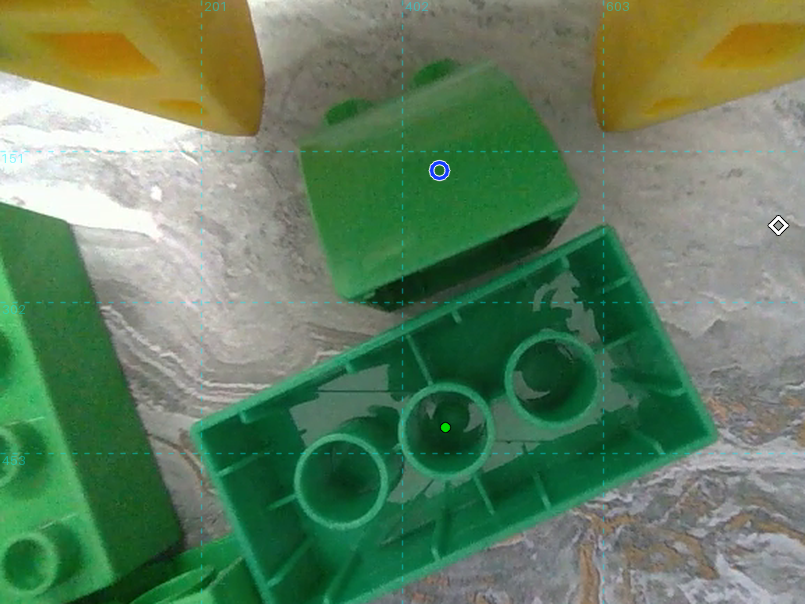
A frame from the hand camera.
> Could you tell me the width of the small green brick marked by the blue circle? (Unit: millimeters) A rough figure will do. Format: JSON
{"estimate_mm": 31}
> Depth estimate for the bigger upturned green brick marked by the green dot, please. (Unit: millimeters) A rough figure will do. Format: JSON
{"estimate_mm": 94}
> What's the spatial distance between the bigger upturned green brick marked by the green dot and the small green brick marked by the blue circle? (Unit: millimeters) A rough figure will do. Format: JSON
{"estimate_mm": 45}
